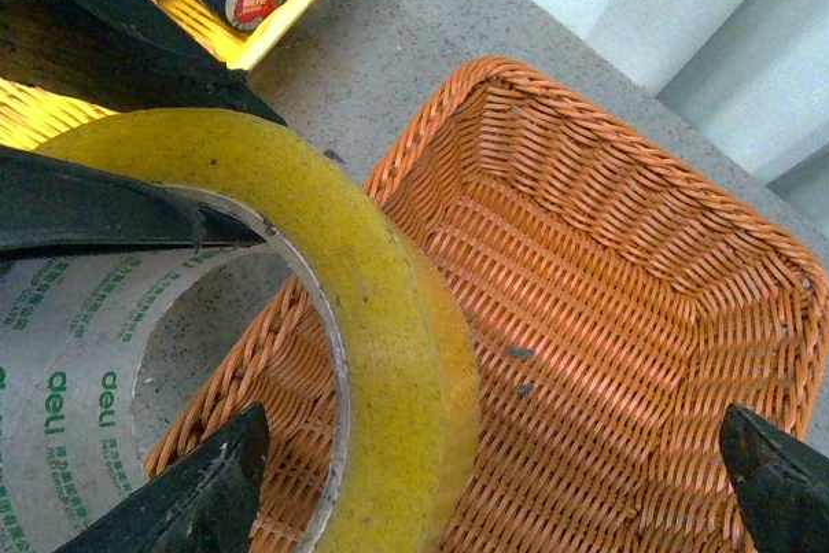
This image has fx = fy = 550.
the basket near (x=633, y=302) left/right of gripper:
Right
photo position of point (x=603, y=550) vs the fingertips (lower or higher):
Lower
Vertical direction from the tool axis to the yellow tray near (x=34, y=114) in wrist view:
Up
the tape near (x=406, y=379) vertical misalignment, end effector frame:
Up by 0.015 m
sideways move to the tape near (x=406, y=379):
Left by 0.013 m
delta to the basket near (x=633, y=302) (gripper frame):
Right by 0.106 m / down by 0.096 m / forward by 0.204 m
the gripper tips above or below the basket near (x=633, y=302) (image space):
Below
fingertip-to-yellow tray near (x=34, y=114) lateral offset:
Left by 0.217 m
